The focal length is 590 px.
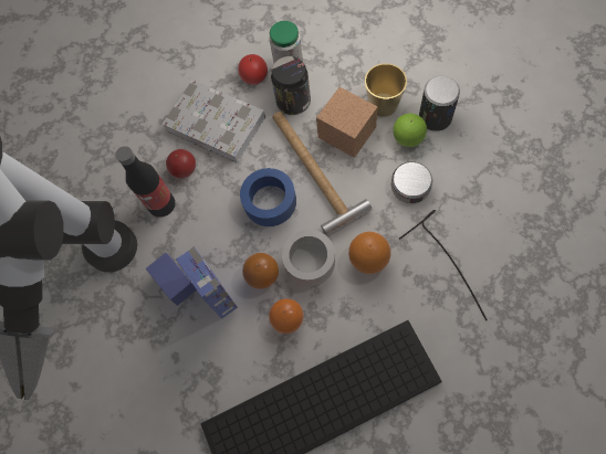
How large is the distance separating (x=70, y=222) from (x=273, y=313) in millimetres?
394

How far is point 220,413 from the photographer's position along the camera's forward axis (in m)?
1.11

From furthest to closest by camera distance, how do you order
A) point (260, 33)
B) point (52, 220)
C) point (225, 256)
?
point (260, 33), point (225, 256), point (52, 220)

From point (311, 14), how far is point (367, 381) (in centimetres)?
88.1

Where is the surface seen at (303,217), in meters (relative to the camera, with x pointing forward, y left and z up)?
(1.248, -0.001, 0.021)

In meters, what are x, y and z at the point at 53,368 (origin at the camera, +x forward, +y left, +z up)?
(1.173, 0.484, -0.275)

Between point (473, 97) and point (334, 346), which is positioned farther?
point (473, 97)

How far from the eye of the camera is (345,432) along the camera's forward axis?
3.564 ft

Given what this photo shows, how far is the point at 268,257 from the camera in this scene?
116.0 cm

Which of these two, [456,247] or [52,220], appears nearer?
[52,220]

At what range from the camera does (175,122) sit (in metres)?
1.32

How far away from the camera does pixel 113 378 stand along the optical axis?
1157 mm

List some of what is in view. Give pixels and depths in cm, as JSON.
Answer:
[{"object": "box", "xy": [170, 278], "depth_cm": 116.7}, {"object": "jar", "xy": [291, 85], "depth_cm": 123.3}, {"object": "cup", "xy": [385, 86], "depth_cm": 132.0}]

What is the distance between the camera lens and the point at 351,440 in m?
1.08

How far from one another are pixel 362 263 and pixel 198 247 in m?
0.35

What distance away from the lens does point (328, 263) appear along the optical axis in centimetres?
115.7

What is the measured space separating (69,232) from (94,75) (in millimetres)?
523

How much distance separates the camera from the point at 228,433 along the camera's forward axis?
1.09 meters
